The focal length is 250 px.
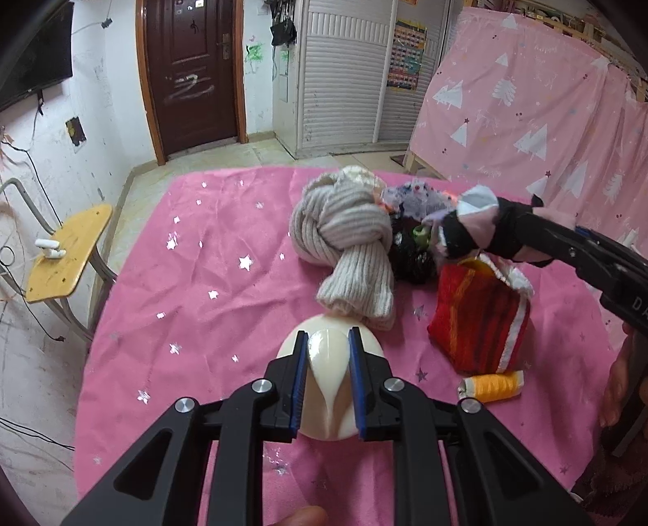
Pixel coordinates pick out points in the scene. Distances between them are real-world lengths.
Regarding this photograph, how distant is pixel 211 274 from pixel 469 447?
0.20 meters

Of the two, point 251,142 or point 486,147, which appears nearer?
point 486,147

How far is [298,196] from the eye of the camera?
27.3 centimetres

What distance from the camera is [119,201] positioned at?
1.43m

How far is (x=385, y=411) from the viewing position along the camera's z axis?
70mm

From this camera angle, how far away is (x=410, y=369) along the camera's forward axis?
152 mm

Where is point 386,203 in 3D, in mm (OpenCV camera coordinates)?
(52, -51, 206)

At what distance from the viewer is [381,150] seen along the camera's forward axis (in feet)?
7.03

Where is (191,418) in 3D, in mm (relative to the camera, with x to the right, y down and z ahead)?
(-41, 47, 58)

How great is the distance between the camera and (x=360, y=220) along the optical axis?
6.43 inches

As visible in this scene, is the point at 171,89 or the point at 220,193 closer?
the point at 220,193

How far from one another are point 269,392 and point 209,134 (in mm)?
2517

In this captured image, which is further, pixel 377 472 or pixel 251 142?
pixel 251 142

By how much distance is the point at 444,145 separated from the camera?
4.398ft

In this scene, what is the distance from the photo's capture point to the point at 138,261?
199 millimetres

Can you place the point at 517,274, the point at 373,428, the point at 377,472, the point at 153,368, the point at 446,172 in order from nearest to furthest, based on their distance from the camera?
the point at 373,428 → the point at 377,472 → the point at 153,368 → the point at 517,274 → the point at 446,172

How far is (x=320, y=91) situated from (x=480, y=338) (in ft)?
6.30

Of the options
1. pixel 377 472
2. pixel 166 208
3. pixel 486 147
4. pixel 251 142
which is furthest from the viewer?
pixel 251 142

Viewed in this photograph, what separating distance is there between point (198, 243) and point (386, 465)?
0.23 meters

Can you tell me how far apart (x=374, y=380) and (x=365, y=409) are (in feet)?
0.04

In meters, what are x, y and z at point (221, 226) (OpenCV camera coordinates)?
(-0.102, -0.037, 0.235)

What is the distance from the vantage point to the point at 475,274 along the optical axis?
154 millimetres
